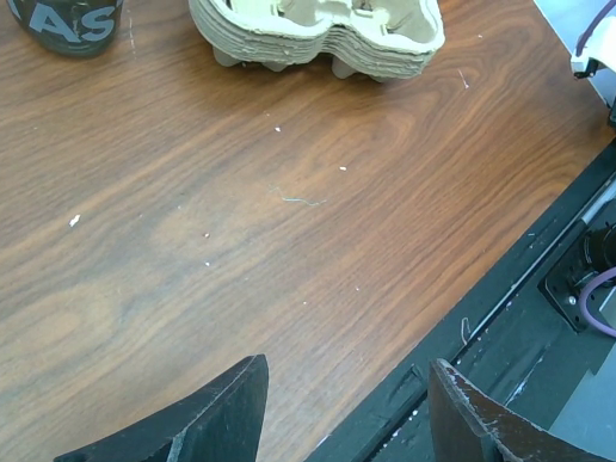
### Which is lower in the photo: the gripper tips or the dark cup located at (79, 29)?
the gripper tips

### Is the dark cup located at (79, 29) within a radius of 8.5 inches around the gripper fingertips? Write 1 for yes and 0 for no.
0

